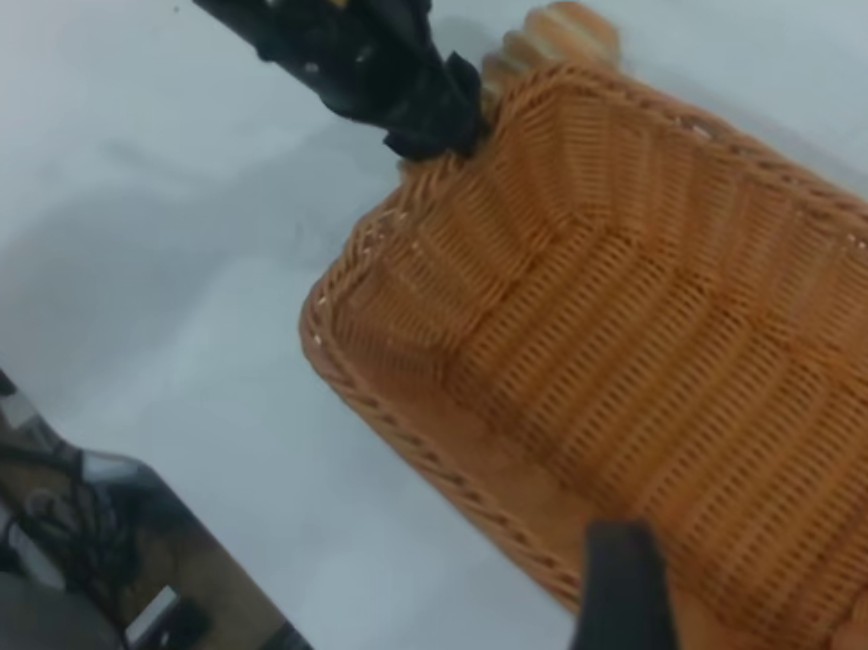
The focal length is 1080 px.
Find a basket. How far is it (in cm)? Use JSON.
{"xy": [433, 404], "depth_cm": 50.5}
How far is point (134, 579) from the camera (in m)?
1.348
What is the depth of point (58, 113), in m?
0.685
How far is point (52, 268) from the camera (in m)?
0.640
